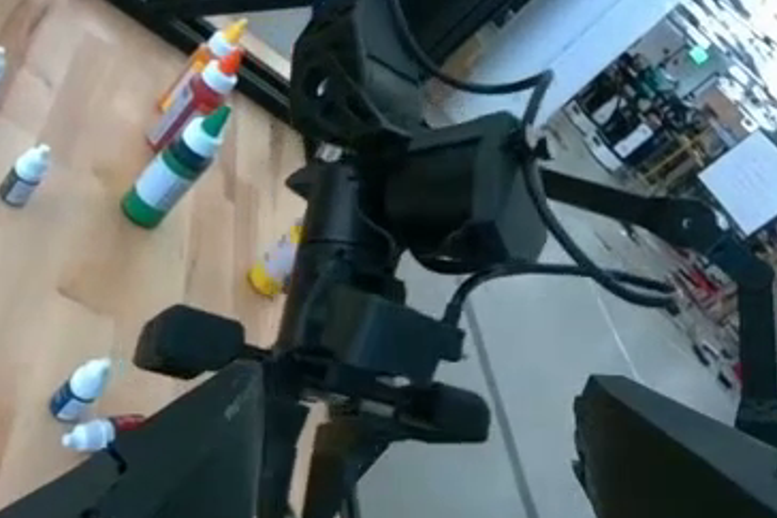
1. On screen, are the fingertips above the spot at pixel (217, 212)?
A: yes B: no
B
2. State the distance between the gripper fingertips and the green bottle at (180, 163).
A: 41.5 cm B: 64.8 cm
A
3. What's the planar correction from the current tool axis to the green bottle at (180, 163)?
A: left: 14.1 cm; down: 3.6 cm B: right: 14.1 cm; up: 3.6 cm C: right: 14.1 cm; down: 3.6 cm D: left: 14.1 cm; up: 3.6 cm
A
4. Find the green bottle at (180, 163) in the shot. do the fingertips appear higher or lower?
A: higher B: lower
B
